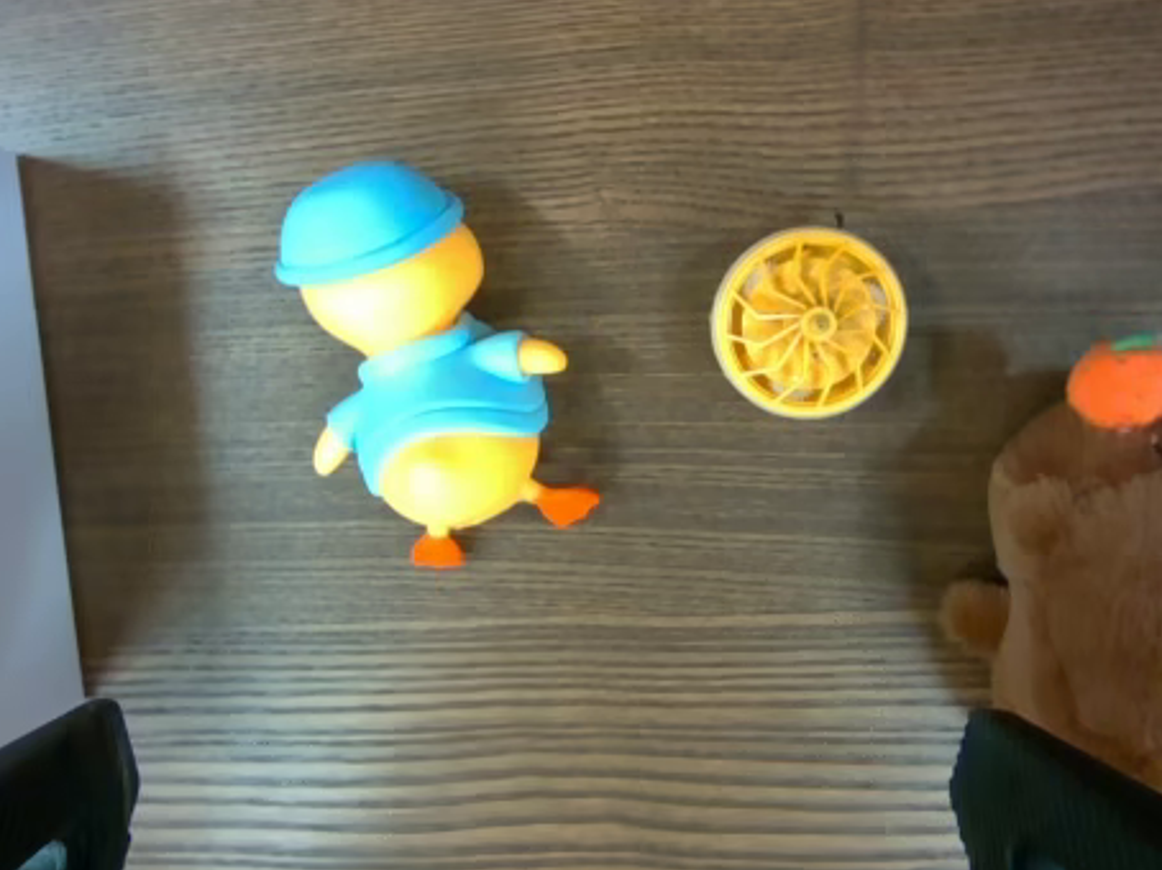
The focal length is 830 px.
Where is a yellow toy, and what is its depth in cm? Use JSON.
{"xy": [441, 426], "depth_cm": 21.5}
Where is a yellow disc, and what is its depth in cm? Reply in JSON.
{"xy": [810, 298], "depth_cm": 22.2}
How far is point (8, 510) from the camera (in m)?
0.259
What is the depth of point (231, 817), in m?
0.291
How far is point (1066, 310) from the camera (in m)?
0.239
